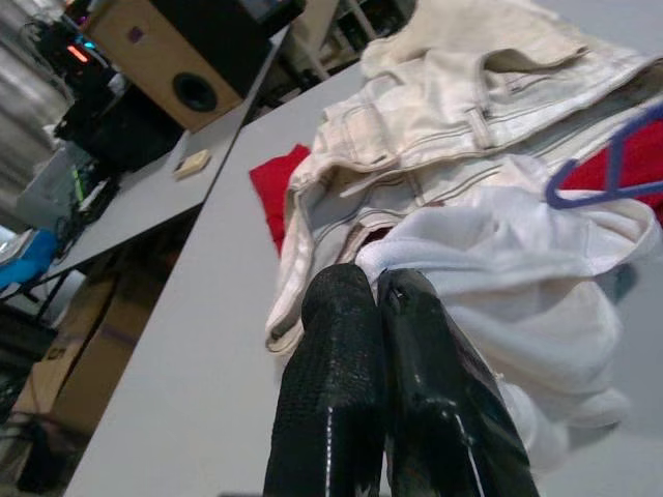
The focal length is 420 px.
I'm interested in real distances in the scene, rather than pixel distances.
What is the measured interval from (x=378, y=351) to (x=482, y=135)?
326 mm

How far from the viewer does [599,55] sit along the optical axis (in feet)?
1.187

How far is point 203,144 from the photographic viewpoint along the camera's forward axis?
97.3 cm

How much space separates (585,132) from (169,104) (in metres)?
0.994

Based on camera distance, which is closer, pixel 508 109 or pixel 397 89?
pixel 508 109

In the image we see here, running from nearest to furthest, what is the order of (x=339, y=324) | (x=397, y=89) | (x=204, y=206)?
(x=339, y=324), (x=397, y=89), (x=204, y=206)

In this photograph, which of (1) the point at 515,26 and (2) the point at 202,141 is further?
(2) the point at 202,141

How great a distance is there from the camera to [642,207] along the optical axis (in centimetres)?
25.2

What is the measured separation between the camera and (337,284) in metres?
0.084

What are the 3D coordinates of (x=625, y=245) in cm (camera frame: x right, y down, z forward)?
(17.4, -0.3, 24.9)

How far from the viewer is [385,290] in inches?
3.29

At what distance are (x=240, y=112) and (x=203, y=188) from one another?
0.238m

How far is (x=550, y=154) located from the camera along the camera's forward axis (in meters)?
0.330

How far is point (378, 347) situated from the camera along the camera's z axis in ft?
0.224

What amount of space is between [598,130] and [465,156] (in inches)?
3.86

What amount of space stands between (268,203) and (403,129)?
24.4cm

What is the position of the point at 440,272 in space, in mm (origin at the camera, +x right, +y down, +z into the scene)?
(32, 7, 128)

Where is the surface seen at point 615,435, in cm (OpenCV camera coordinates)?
(15.2, 10.0, 22.6)

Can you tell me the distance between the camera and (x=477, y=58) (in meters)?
0.391

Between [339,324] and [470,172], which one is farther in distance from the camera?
[470,172]

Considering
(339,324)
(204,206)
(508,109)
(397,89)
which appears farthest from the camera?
(204,206)

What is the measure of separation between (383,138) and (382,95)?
0.107 m

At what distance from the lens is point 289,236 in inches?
15.82
